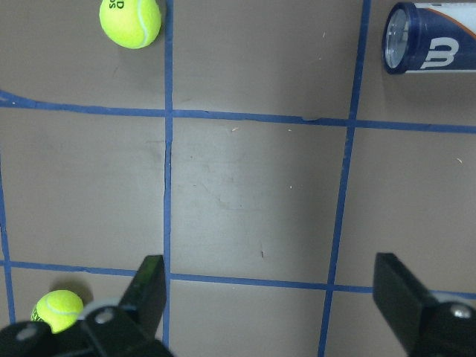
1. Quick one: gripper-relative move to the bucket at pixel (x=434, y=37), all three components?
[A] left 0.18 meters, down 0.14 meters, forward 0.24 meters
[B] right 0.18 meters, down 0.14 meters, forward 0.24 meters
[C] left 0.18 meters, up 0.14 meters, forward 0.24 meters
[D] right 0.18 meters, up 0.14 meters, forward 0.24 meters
[D]
